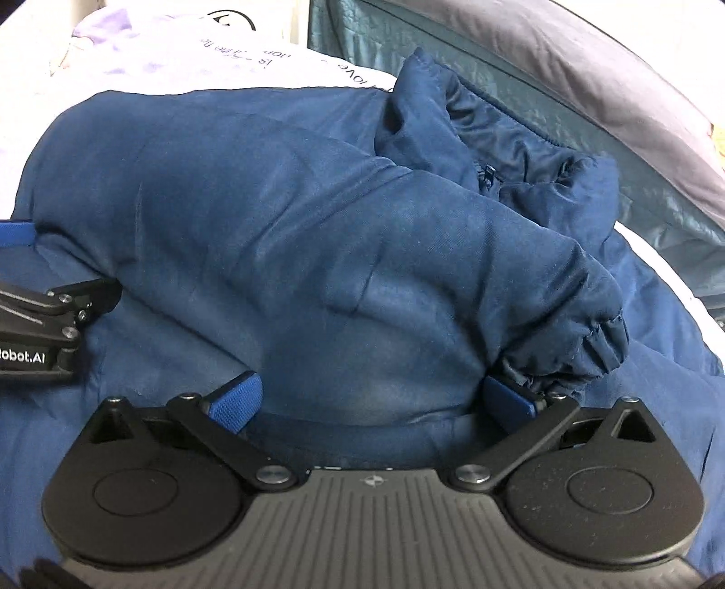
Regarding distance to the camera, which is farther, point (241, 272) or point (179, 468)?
point (241, 272)

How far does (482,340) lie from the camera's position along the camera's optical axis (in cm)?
11.3

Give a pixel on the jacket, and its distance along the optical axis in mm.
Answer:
(295,226), 110 mm

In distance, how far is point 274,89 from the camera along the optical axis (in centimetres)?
16.0

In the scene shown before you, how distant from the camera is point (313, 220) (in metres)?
0.110

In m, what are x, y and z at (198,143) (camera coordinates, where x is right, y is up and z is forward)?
(-0.070, 0.065, 0.115)

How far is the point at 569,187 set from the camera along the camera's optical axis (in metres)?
0.158

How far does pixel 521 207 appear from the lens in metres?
0.164

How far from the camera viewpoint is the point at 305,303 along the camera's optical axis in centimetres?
11.4

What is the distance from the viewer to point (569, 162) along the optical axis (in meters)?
0.191

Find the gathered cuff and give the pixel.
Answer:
(584, 349)

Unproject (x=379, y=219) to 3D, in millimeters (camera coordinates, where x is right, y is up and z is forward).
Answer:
(3, 27, 107)

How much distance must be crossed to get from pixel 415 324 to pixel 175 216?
0.323 feet

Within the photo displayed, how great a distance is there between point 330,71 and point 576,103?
0.487 metres

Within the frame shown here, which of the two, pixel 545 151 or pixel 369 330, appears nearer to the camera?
pixel 369 330

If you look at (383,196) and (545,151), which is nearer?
(383,196)

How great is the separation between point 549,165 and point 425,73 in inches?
4.13

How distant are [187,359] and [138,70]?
31.2 cm

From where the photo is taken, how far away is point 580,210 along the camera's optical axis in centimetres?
14.9
